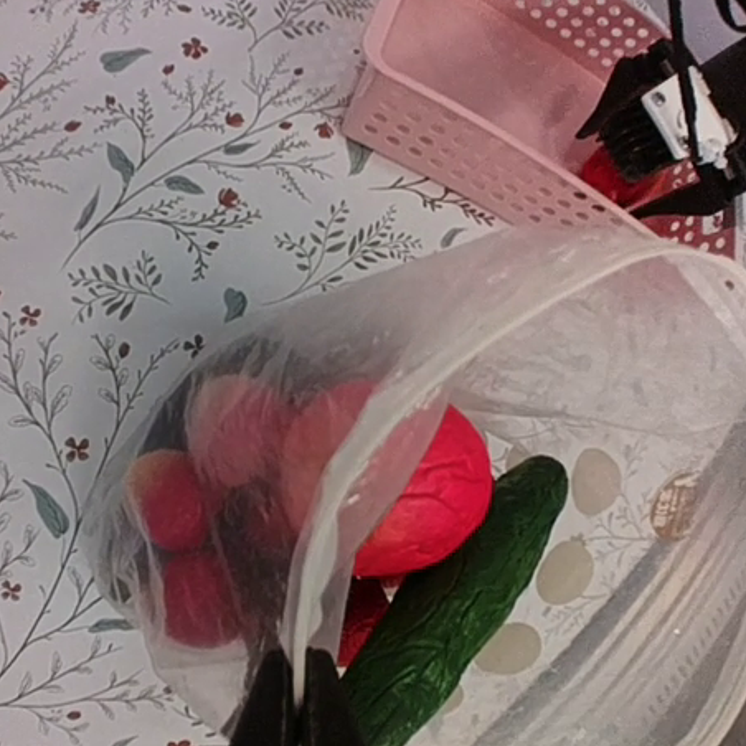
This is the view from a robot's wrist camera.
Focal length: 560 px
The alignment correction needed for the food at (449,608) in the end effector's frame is 4.7 cm to the right and 4.3 cm down.
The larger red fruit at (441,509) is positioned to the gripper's right.
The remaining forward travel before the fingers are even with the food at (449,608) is 5.3 cm.
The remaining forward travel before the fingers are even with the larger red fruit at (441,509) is 6.7 cm.
